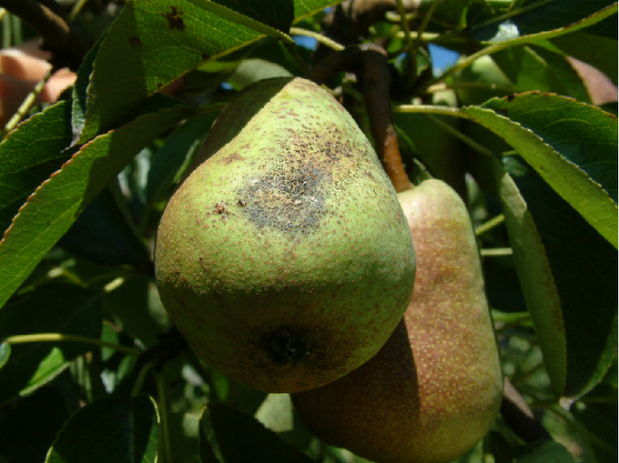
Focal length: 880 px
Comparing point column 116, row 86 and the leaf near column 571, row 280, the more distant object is the leaf near column 571, row 280.
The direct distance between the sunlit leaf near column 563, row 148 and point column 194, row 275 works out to 0.116 m.
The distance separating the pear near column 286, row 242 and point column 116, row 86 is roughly 0.067 m.
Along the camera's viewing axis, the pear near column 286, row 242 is 0.189 m out.
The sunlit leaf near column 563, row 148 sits 0.248 m from the camera.
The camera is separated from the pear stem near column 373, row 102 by 0.255 m.
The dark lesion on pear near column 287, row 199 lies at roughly 0.194 m from the camera.
